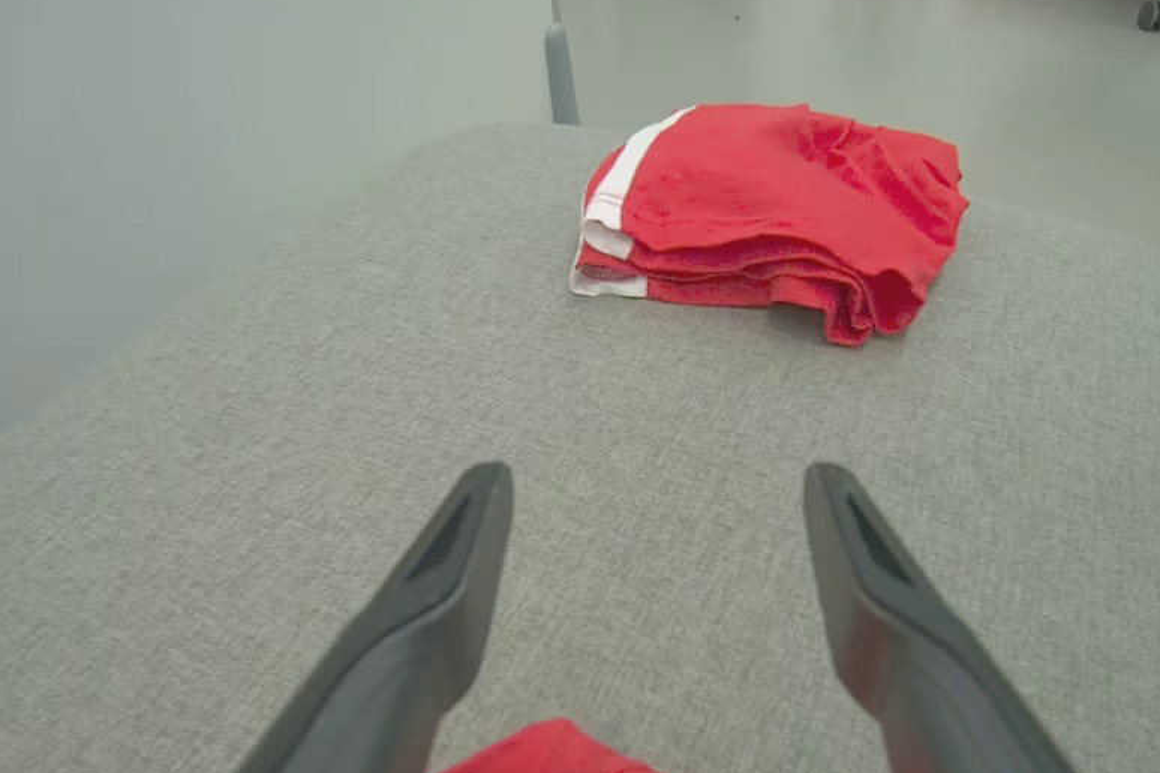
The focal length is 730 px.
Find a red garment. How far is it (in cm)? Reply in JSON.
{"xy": [759, 204], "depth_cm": 29.3}
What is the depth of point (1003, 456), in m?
0.26
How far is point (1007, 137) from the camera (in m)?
1.30
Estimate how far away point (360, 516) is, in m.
0.23
